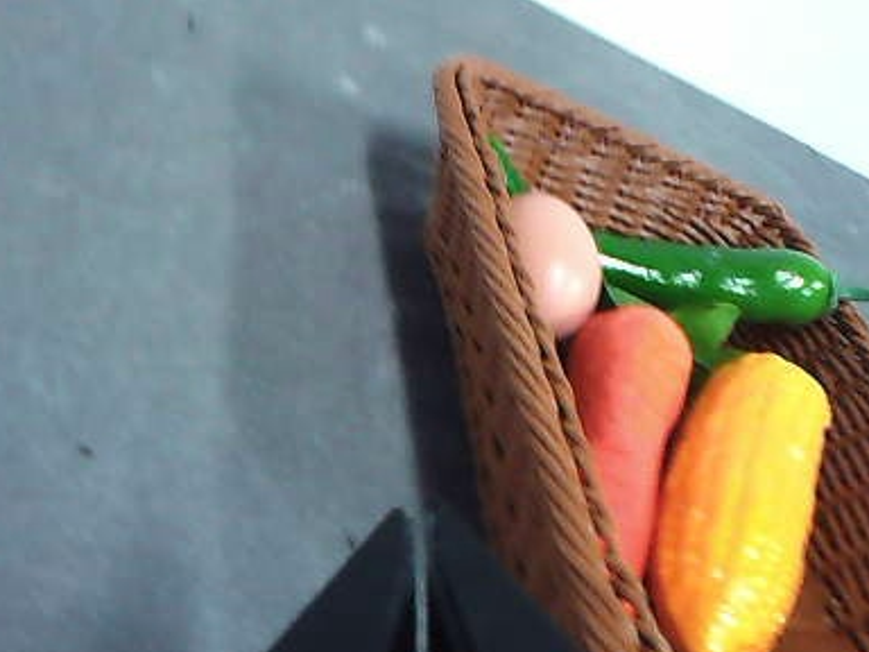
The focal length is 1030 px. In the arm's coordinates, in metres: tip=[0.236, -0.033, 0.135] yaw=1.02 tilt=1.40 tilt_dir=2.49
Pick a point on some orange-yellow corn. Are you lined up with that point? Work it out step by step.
Orange-yellow corn: pixel (741, 510)
Spot straight below the gripper: below the image
Error right in the image: about 0.135 m
Error up in the image: about 0.125 m
Image right, in the arm's axes = (cos(yaw), sin(yaw)) = (cos(1.02), sin(1.02)) = (0.523, 0.852)
Image up, in the arm's axes = (-sin(yaw), cos(yaw)) = (-0.852, 0.523)
Move = error right * image right + error up * image up = 0.135 * (0.523, 0.852) + 0.125 * (-0.852, 0.523) = (-0.036, 0.180) m
New position = tip + move = (0.236, -0.033) + (-0.036, 0.180) = (0.200, 0.147) m
Distance to move = sqrt((-0.036)^2 + 0.180^2) = 0.184 m
Lined up (within 0.02 m)? 0.184 >= 0.02, so no
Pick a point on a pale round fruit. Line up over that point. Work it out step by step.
Pale round fruit: pixel (555, 263)
Spot straight below the gripper: below the image
Error right in the image: about 0.085 m
Error up in the image: about 0.219 m
Image right, in the arm's axes = (cos(yaw), sin(yaw)) = (cos(1.02), sin(1.02)) = (0.523, 0.852)
Image up, in the arm's axes = (-sin(yaw), cos(yaw)) = (-0.852, 0.523)
Move = error right * image right + error up * image up = 0.085 * (0.523, 0.852) + 0.219 * (-0.852, 0.523) = (-0.142, 0.187) m
New position = tip + move = (0.236, -0.033) + (-0.142, 0.187) = (0.094, 0.154) m
Distance to move = sqrt((-0.142)^2 + 0.187^2) = 0.235 m
Lined up before moving (within 0.02 m)? 0.235 >= 0.02, so no
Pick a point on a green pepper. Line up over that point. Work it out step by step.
Green pepper: pixel (720, 281)
Spot straight below the gripper: below the image
Error right in the image: about 0.168 m
Error up in the image: about 0.267 m
Image right, in the arm's axes = (cos(yaw), sin(yaw)) = (cos(1.02), sin(1.02)) = (0.523, 0.852)
Image up, in the arm's axes = (-sin(yaw), cos(yaw)) = (-0.852, 0.523)
Move = error right * image right + error up * image up = 0.168 * (0.523, 0.852) + 0.267 * (-0.852, 0.523) = (-0.140, 0.283) m
New position = tip + move = (0.236, -0.033) + (-0.140, 0.283) = (0.096, 0.250) m
Distance to move = sqrt((-0.140)^2 + 0.283^2) = 0.316 m
Lined up before moving (within 0.02 m)? 0.316 >= 0.02, so no
